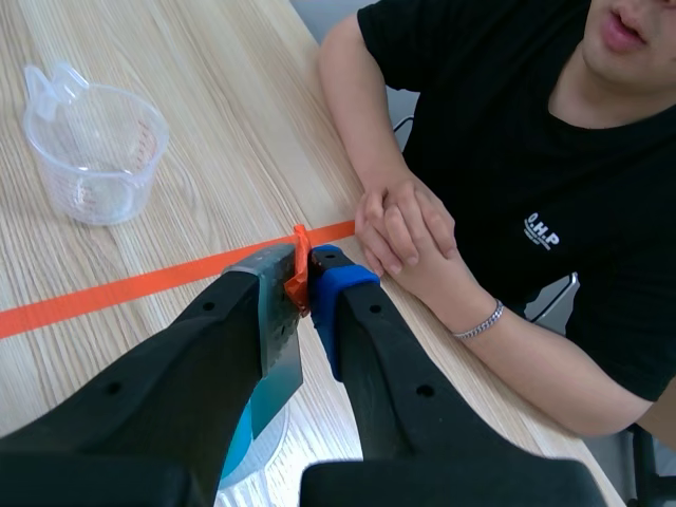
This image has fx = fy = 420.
What's the depth of the spot at (x=161, y=212) in this frame? In mm, please. Digits only.
390
Which is farther from the spot the photo was taken from, the spot at (x=297, y=29) or the spot at (x=64, y=96)?
spot at (x=297, y=29)
Where along the depth axis is the spot at (x=213, y=304), counting from the camera? In mm, please. Digits only.
90
Report the depth value at the spot at (x=556, y=64). In mm, please. Digits only.
469
Work out how far the spot at (x=491, y=193) is from the camera's viewpoint. In mm, please. Digits only.
556
